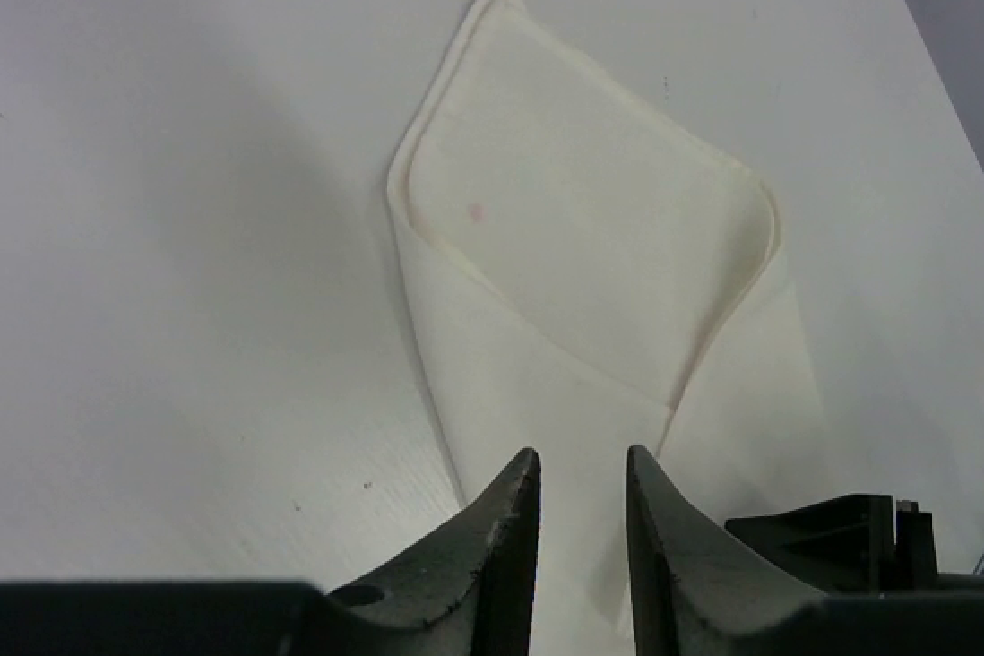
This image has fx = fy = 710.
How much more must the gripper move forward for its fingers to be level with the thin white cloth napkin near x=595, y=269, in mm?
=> Approx. 196 millimeters.
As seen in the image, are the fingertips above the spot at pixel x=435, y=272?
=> No.
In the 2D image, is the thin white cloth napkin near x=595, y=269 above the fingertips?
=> Yes.
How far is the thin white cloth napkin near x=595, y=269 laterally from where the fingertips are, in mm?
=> That's 9 millimeters to the right.
